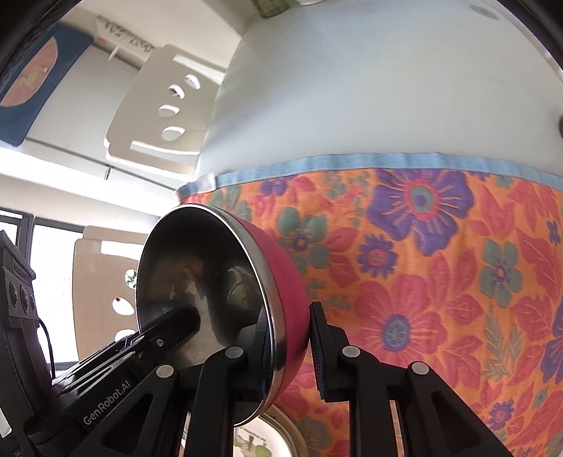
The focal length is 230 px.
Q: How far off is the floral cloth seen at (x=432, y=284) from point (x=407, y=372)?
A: Best guess: 6.1 in.
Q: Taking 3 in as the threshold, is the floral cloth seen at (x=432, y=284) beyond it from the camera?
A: Yep
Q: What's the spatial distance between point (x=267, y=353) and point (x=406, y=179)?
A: Approximately 8.4 in.
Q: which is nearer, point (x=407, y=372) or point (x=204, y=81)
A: Point (x=407, y=372), I think.
